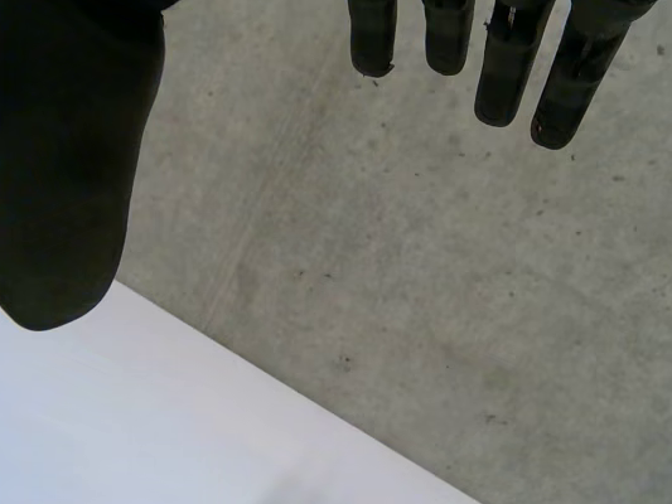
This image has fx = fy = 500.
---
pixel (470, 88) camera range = 616 mm
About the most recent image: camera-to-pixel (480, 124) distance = 616 mm
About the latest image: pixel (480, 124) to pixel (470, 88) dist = 46 mm
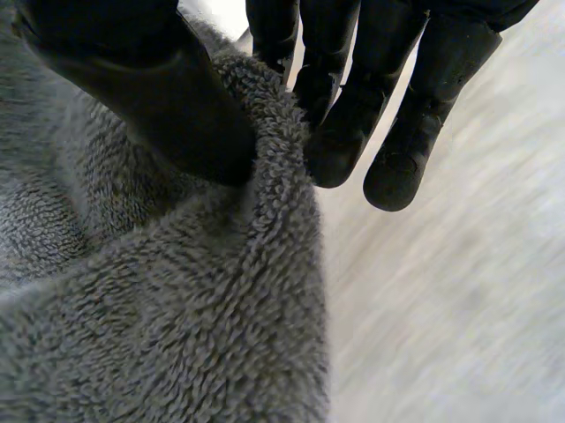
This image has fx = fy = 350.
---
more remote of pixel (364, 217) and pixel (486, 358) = pixel (364, 217)
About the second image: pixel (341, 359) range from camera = 562 mm
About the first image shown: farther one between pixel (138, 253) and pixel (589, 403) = pixel (138, 253)
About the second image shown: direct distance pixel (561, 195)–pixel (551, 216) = 36 mm
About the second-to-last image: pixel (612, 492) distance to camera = 607 mm
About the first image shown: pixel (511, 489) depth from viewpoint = 640 mm
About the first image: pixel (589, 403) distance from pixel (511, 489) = 152 mm
